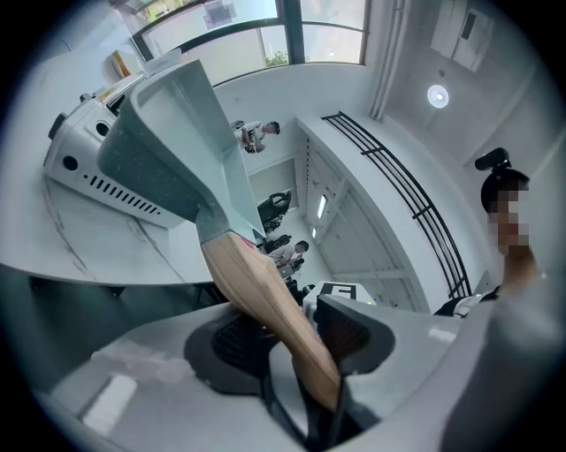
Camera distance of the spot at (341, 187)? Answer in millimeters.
~2483 mm.
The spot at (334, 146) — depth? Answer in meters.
~2.276 m.
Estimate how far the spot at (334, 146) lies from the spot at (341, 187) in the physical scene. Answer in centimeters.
~81.9 cm.
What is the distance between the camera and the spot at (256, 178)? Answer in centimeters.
~405.9 cm.
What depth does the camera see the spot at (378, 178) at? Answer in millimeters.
~1975 mm.
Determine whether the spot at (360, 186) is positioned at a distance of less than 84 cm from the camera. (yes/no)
No.
